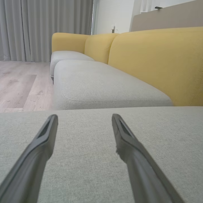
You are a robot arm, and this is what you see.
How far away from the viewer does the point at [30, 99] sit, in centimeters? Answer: Approx. 124.5 cm
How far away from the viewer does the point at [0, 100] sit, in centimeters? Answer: Approx. 113.8 cm
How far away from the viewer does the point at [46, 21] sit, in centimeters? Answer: Approx. 296.8 cm
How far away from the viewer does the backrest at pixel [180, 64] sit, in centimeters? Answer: Approx. 73.7 cm
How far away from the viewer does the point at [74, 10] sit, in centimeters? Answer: Approx. 307.9 cm
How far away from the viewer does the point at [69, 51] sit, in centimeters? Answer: Approx. 241.8 cm
